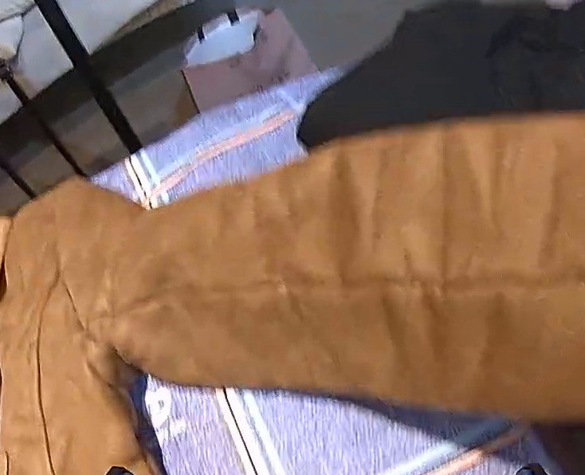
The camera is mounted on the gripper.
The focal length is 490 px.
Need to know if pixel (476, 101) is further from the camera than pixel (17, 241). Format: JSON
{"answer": false}
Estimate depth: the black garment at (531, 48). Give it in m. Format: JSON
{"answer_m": 0.235}
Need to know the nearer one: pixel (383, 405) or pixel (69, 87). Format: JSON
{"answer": "pixel (383, 405)"}
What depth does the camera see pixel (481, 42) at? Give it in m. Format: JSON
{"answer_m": 0.249}
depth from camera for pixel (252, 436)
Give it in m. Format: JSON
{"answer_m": 0.285}
